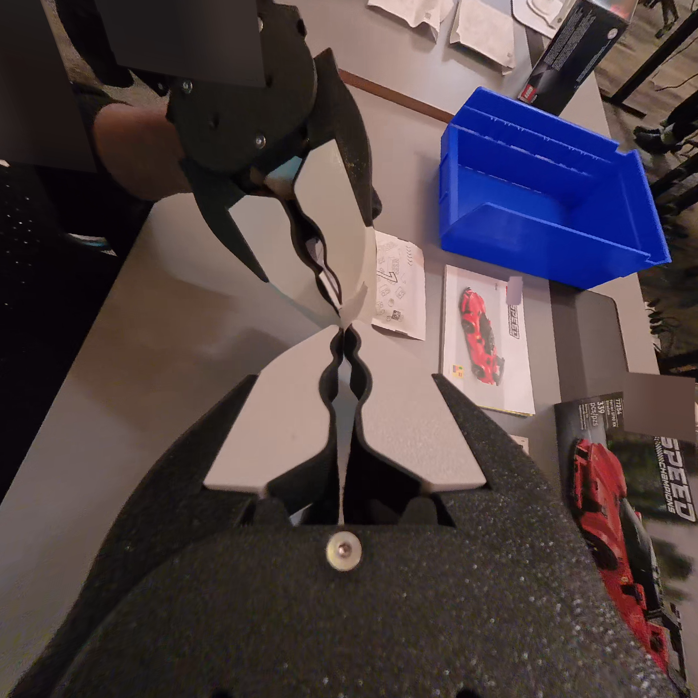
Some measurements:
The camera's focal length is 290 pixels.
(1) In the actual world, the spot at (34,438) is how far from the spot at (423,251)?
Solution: Around 47.1 cm.
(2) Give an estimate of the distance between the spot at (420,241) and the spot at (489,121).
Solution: Around 21.3 cm.
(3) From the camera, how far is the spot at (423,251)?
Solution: Around 42.4 cm.
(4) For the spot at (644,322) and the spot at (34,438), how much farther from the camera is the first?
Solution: Around 24.0 cm.
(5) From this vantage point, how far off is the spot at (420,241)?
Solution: Around 42.8 cm.
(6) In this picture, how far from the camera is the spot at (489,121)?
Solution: Around 43.8 cm.
